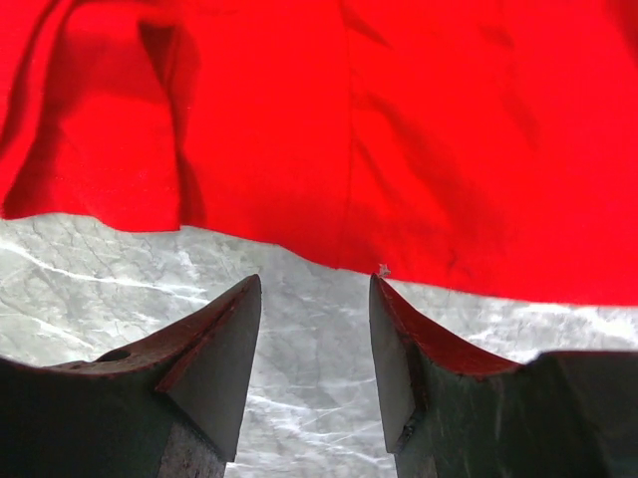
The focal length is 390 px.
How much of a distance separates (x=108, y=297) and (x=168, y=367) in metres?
0.105

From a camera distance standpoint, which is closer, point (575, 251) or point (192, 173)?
point (192, 173)

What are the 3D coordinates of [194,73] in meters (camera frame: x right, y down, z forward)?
(-0.040, -0.049, 0.117)

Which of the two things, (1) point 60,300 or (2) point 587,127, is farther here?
(1) point 60,300

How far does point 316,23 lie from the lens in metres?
0.113

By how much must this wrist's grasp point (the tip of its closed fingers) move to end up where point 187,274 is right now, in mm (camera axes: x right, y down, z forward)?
(-49, -4, 5)

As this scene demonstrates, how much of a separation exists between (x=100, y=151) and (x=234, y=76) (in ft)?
0.153

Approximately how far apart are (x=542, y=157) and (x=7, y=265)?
200mm

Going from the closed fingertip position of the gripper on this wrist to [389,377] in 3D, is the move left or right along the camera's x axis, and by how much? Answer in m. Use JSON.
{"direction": "right", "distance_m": 0.021}

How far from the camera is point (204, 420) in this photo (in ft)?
0.276

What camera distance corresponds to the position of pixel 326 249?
14.9 cm

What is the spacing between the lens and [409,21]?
0.115 m

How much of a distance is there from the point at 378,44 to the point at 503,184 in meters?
0.067

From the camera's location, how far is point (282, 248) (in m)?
0.152

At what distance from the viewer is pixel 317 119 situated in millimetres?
127

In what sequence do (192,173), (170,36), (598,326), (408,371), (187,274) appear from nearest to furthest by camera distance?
1. (408,371)
2. (170,36)
3. (192,173)
4. (187,274)
5. (598,326)

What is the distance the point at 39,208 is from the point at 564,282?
201 mm

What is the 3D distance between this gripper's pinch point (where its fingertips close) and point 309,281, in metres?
0.012

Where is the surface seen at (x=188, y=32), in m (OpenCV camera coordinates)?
(-0.040, -0.059, 0.112)

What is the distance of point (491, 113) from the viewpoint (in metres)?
0.129

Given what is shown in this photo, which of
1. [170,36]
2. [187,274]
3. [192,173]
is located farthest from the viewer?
[187,274]

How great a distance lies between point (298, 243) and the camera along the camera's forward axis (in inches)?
5.79

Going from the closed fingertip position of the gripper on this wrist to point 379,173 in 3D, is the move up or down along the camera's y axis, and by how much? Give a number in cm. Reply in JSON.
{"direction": "up", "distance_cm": 4.0}

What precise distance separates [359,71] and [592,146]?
87mm

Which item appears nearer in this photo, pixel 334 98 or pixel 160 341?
pixel 160 341

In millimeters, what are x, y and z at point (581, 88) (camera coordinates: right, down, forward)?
(83, -49, 126)

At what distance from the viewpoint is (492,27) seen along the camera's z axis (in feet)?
0.382
